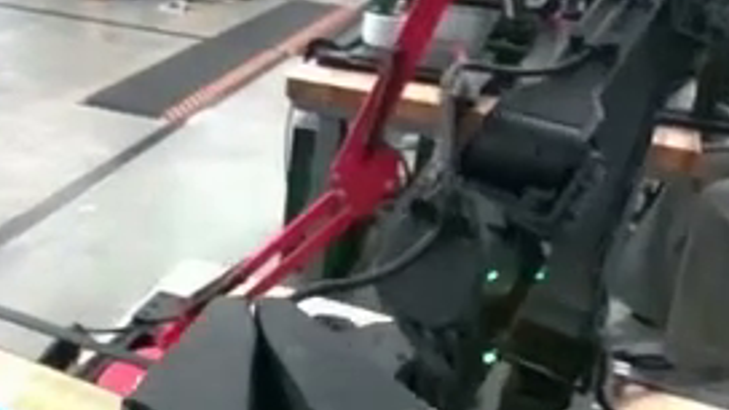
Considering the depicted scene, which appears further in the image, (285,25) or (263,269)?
(285,25)

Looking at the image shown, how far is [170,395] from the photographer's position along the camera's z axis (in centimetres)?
7.4

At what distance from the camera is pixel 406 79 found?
65.4cm

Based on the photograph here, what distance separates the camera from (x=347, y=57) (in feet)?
6.761

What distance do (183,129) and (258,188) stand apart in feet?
2.178

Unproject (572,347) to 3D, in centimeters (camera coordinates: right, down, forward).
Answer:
(15.8, 11.1, 73.2)

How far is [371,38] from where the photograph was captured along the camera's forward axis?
7.080ft

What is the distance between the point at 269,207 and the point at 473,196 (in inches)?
106.55

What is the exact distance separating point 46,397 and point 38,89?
3941mm

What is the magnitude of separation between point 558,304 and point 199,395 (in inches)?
26.17

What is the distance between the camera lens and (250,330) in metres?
0.092

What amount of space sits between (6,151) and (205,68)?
1535 millimetres

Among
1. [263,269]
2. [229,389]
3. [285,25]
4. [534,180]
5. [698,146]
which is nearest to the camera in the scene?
[229,389]

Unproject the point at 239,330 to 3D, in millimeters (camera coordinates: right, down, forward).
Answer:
(-13, 13, 92)

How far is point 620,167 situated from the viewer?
2.206 ft

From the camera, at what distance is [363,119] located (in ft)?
2.186

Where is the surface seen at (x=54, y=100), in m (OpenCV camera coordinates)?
(-1.505, -0.513, 4.043)

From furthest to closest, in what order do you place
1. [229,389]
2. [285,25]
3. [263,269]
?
[285,25], [263,269], [229,389]

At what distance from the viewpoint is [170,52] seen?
16.163 ft

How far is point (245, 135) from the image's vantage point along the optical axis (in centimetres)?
394.4

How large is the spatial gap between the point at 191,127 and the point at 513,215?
3457 mm

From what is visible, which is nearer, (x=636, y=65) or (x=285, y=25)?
(x=636, y=65)
